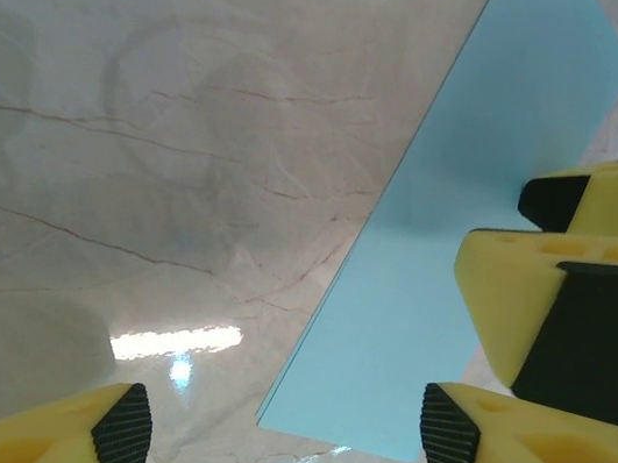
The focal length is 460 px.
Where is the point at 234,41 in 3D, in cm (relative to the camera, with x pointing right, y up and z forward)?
(-1.6, 4.0, 9.6)

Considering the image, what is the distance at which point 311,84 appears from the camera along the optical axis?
0.111 metres

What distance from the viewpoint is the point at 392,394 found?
170 mm

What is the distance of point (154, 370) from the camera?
104 millimetres

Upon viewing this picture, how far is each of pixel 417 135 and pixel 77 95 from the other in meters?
0.096

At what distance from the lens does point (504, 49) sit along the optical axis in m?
0.156

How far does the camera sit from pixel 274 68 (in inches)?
4.07

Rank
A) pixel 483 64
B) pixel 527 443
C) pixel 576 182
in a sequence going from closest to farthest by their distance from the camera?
pixel 527 443 → pixel 483 64 → pixel 576 182

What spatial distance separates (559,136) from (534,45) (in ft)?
0.153

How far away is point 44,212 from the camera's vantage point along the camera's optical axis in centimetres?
8.1

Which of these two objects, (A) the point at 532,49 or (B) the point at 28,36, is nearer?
(B) the point at 28,36

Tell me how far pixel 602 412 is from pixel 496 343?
2.5cm

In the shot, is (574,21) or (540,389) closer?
(540,389)

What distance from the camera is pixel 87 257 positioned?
88 mm

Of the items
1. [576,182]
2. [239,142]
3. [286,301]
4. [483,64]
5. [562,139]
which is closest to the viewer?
[239,142]

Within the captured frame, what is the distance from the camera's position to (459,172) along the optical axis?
0.521 feet

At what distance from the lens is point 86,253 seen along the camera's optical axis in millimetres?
88

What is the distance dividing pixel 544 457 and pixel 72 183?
0.093 metres

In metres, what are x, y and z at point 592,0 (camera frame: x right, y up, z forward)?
(0.110, 0.090, 0.183)

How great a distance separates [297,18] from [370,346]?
10.3 cm

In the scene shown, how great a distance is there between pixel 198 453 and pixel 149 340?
0.039 m

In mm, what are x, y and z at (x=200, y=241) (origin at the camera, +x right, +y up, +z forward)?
(-25, -2, 103)

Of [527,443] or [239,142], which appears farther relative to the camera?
[239,142]
